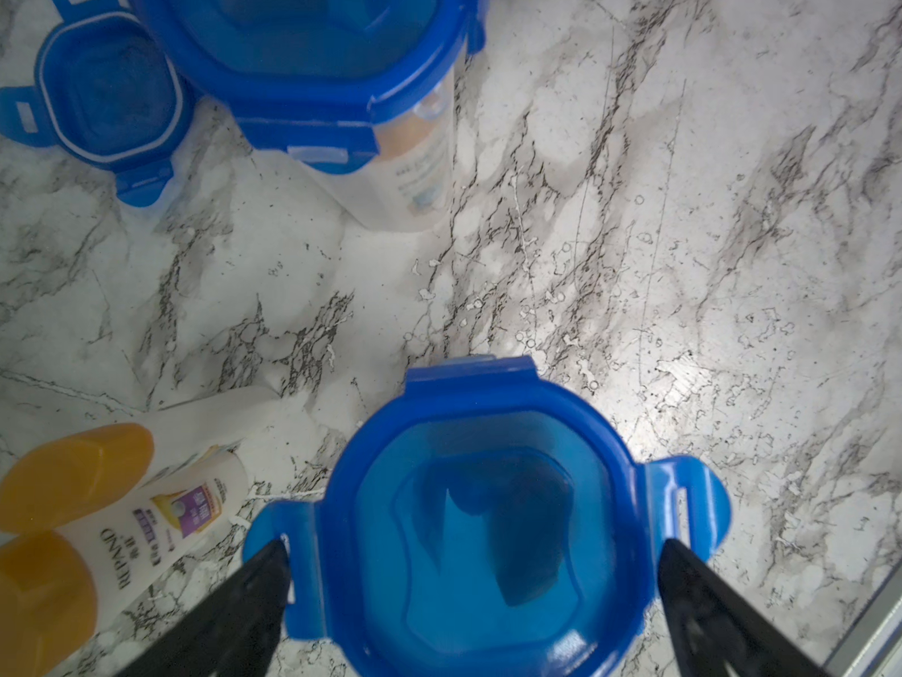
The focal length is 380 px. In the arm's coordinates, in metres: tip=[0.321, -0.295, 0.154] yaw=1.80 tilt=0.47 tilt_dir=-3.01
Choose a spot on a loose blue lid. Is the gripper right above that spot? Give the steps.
Loose blue lid: at (109, 94)
Going straight down, the gripper lands at: (466, 552)
Offset right in the image ~ -0.195 m
Offset up in the image ~ 0.181 m
Image right, in the arm's axes = (cos(yaw), sin(yaw)) = (cos(1.80), sin(1.80)) = (-0.227, 0.974)
Image up, in the arm's axes = (-sin(yaw), cos(yaw)) = (-0.974, -0.227)
Move = offset right * image right + offset up * image up = -0.195 * (-0.227, 0.974) + 0.181 * (-0.974, -0.227) = (-0.132, -0.231) m
Target = tip + move = (0.321, -0.295) + (-0.132, -0.231) = (0.189, -0.526) m
Length of the move = sqrt((-0.132)**2 + (-0.231)**2) = 0.266 m
Lined up (within 0.02 m)? 0.266 >= 0.02, so no
